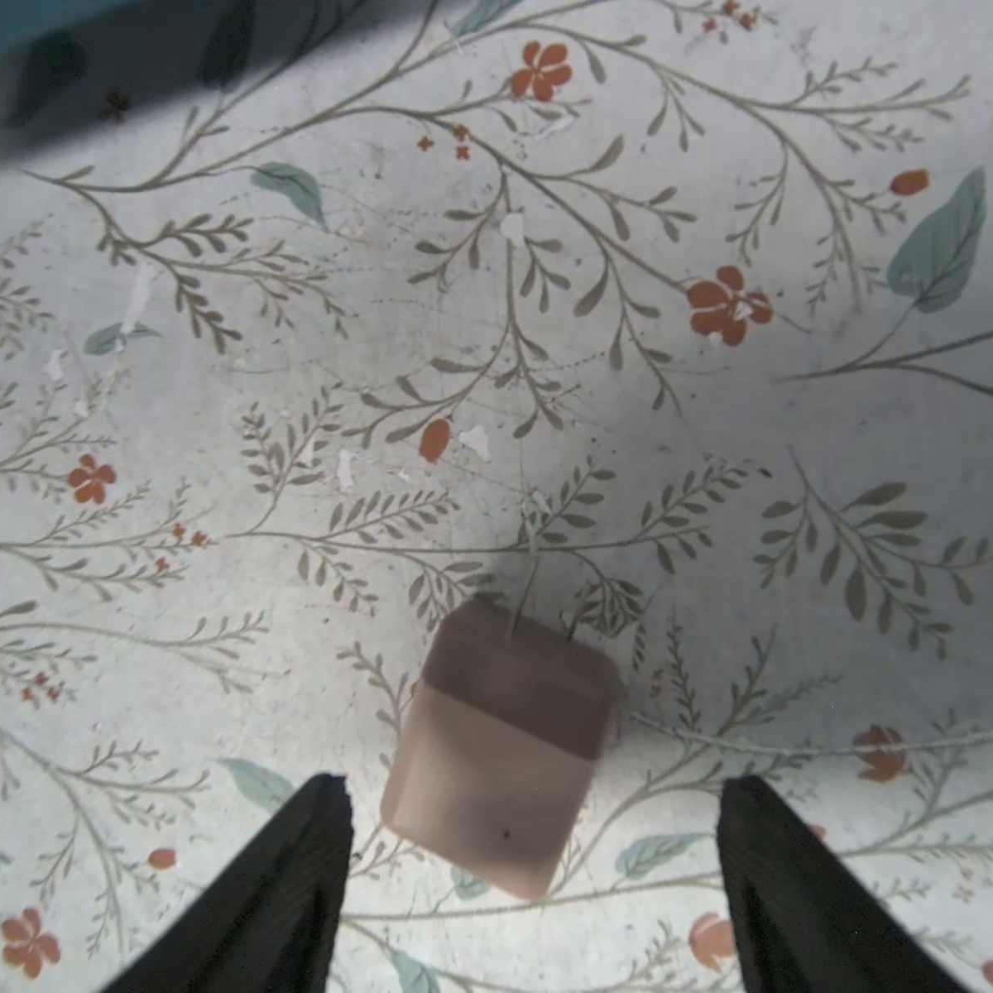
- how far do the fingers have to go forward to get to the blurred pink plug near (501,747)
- 1.7 centimetres.
